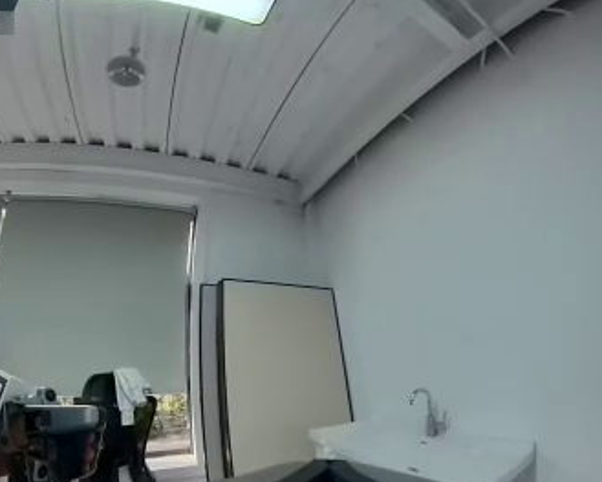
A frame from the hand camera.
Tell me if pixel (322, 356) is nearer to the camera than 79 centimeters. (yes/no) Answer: no
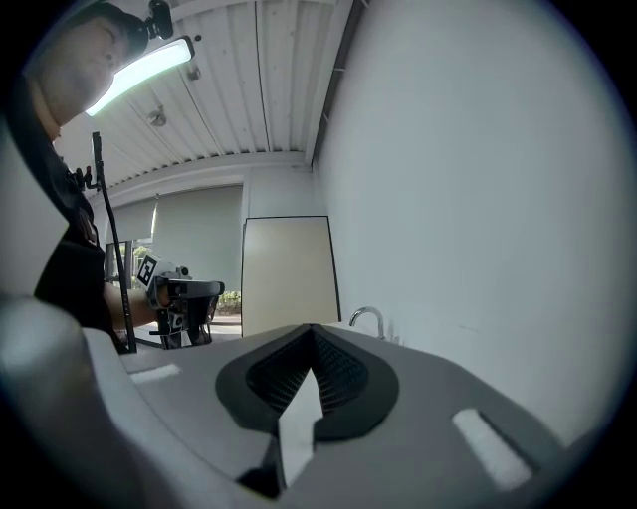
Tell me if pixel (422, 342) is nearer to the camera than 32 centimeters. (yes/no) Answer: no
